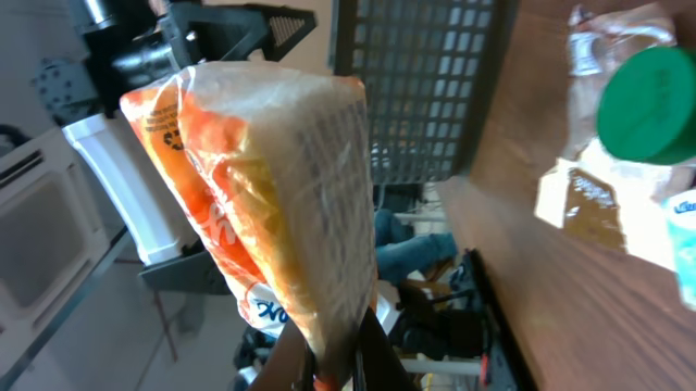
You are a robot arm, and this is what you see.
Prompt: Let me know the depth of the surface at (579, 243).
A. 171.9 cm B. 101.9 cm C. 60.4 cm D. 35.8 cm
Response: D

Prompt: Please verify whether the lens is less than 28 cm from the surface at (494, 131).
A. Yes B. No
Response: B

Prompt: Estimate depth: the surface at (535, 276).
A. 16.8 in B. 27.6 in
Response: A

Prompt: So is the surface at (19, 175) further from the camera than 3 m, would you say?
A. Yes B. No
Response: B

